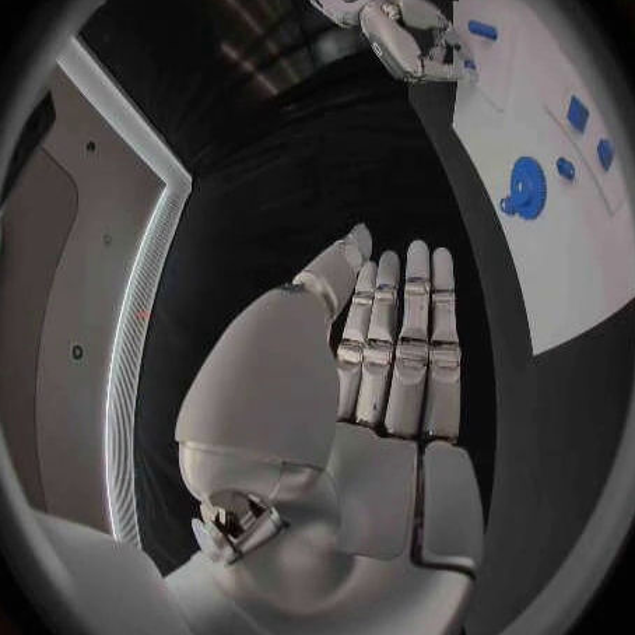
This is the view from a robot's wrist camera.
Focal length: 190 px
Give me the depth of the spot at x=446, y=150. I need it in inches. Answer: about 12.9in
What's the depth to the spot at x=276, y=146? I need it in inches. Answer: about 42.4in
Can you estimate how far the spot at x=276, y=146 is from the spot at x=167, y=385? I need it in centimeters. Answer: about 147.5cm
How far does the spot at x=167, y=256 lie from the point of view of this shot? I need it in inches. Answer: about 54.0in
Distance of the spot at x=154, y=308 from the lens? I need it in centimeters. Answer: about 126.7cm
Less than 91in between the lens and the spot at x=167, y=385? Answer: yes
